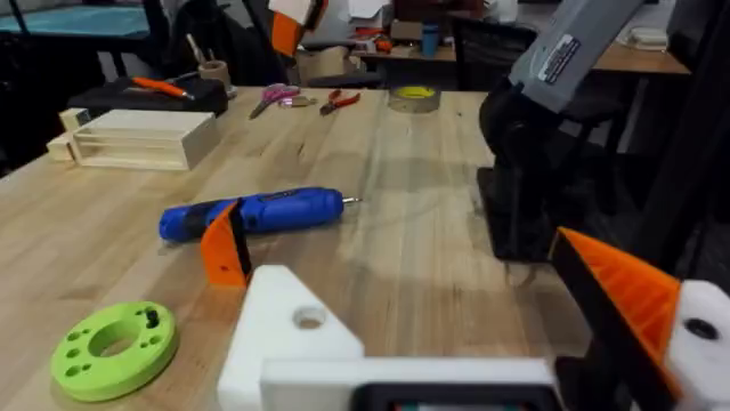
Nearer to camera: the point at (136, 72), or the point at (537, 74)? the point at (537, 74)
what's the gap in depth from the point at (398, 55) to the point at (334, 17) 0.38 m
Which of the point at (42, 344) or the point at (81, 98) is the shorter distance from the camera? the point at (42, 344)
I'd like the distance from the camera to the point at (406, 80). 2.11 m
Distance of the point at (406, 80) relative to the point at (334, 17)? 0.63 m
